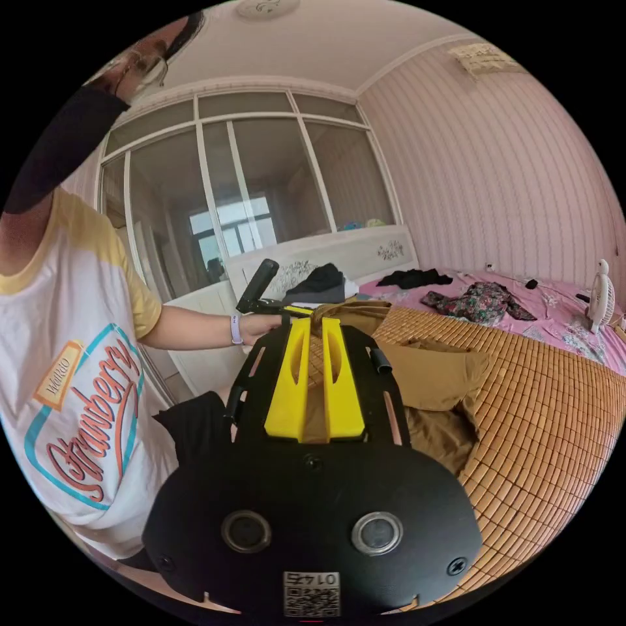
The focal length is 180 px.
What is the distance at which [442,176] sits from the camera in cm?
122.4

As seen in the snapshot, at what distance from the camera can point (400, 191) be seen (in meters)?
1.724

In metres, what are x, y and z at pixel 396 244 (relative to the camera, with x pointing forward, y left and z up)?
(1.788, -0.896, 0.804)

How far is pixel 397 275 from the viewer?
5.148 ft

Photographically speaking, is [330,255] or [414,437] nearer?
[414,437]

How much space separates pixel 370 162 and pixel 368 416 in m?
2.733

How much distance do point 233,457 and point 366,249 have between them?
185.0 centimetres

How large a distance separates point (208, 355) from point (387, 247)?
6.630ft

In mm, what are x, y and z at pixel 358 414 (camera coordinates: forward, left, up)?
(62, -16, -36)

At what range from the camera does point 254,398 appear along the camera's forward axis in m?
0.068

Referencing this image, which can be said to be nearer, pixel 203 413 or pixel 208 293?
pixel 203 413

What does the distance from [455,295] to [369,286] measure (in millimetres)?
772

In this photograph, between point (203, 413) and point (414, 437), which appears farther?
point (203, 413)

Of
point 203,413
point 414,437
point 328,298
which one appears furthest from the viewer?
point 328,298

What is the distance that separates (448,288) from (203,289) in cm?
194.2

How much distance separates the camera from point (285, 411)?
0.063 meters

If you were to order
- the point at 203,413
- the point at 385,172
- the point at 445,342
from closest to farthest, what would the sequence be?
the point at 203,413 → the point at 445,342 → the point at 385,172

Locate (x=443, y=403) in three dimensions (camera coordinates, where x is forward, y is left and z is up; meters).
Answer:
(0.388, -0.346, -0.228)

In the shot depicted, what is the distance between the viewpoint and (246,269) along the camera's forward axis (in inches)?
51.47

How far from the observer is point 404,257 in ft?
6.028

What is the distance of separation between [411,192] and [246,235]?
1838 millimetres

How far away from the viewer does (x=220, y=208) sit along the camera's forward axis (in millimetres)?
1216

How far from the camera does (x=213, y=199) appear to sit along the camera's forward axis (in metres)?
1.125
